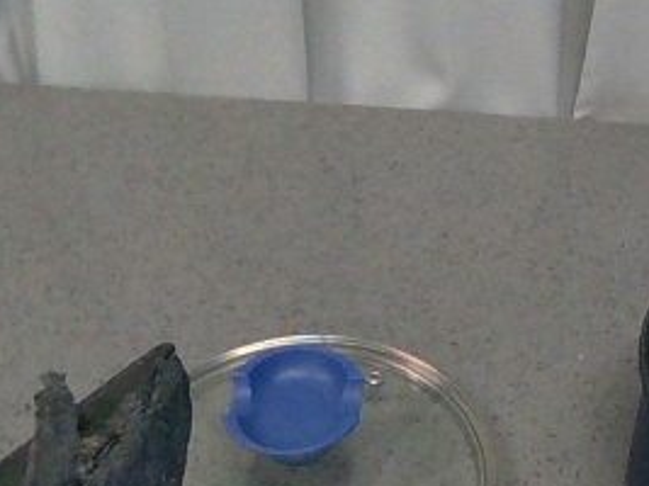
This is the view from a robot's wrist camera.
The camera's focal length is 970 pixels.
Which sits further from the lens, the spot at (618, 428) or the spot at (176, 222)?
Answer:
spot at (176, 222)
Of the spot at (570, 219) and the spot at (74, 42), which has the smaller depth?
Answer:
spot at (570, 219)
For this image, determine the depth of the spot at (407, 263). [inches] A rough figure will do. Digits only.
Answer:
22
Let me know the depth of the spot at (229, 57). [inches] A rough figure will do. Digits only.
Answer:
28
Judge whether the spot at (256, 57) lies more than 10 inches away from the camera.
Answer:
yep
How far does the spot at (176, 222) sit from the spot at (256, 57) in inches? A rough figure will do. Digits only.
Answer:
6
how far is the spot at (407, 263) from the spot at (74, 42) in real life
[inches] A rough figure will do. Digits only.
Answer:
13
